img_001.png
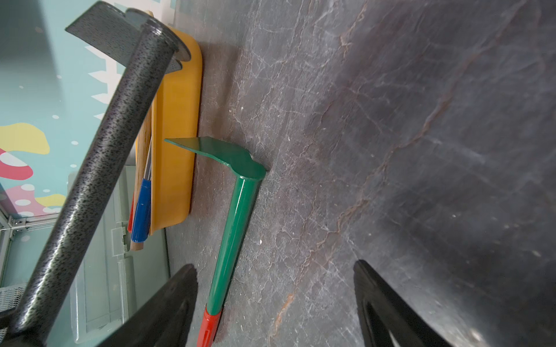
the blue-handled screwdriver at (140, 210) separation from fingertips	34 cm
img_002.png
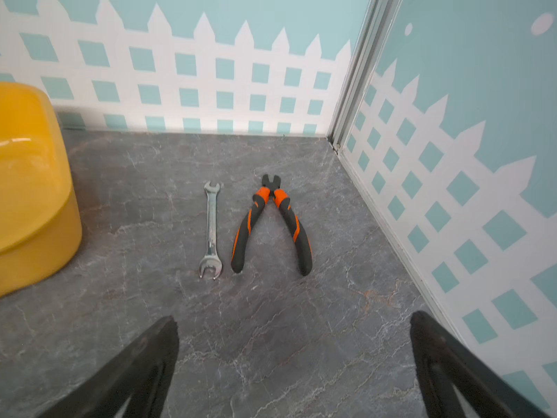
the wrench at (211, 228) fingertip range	21 cm
